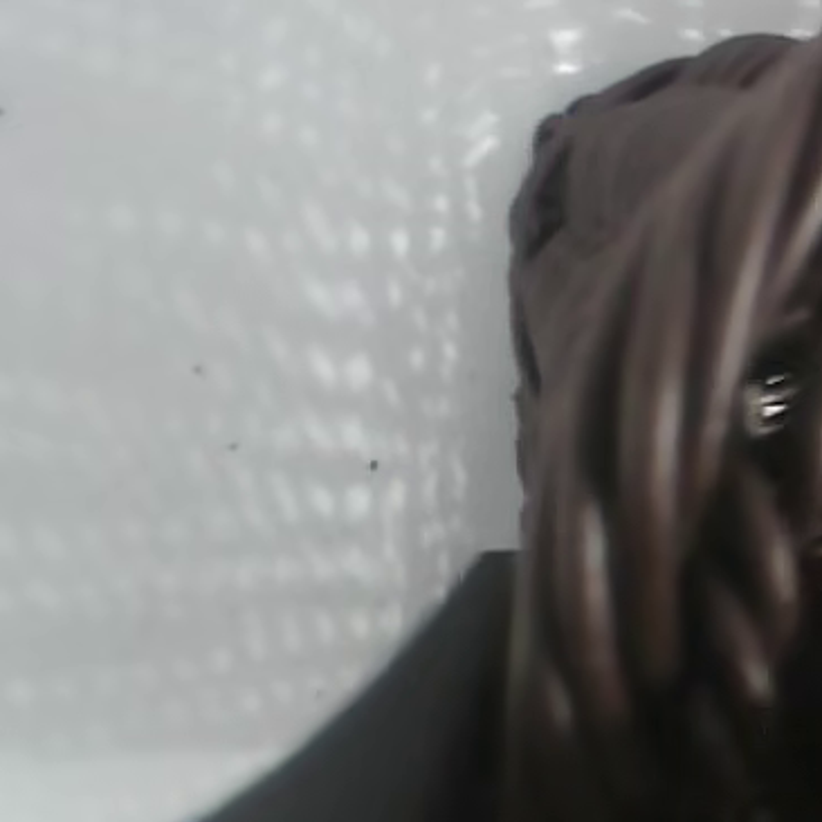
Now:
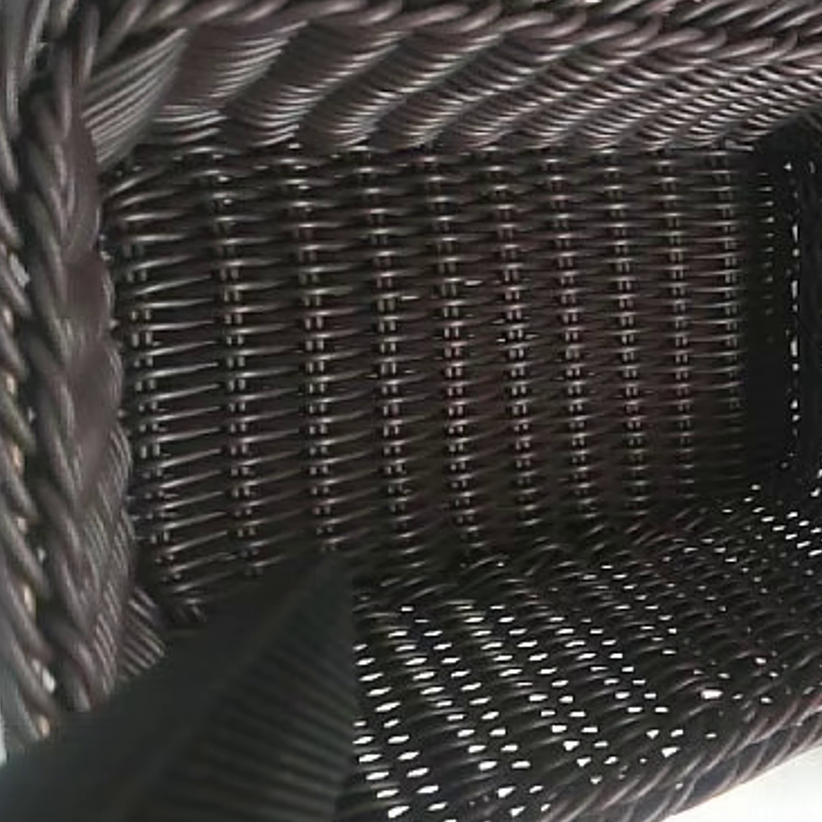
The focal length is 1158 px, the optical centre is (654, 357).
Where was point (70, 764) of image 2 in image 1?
on the gripper
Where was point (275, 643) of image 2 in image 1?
on the gripper
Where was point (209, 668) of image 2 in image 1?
on the gripper
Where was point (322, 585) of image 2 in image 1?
on the gripper
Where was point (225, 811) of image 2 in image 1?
on the gripper
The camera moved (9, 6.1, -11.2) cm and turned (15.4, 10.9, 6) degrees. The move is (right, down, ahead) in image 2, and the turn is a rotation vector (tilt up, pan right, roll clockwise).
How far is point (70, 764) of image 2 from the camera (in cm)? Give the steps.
Same point in image 1: it moves with the camera, so can't triangulate
Estimated depth ≈ 7.6 cm
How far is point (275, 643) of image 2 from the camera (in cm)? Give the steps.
Same point in image 1: it moves with the camera, so can't triangulate
Estimated depth ≈ 9.4 cm
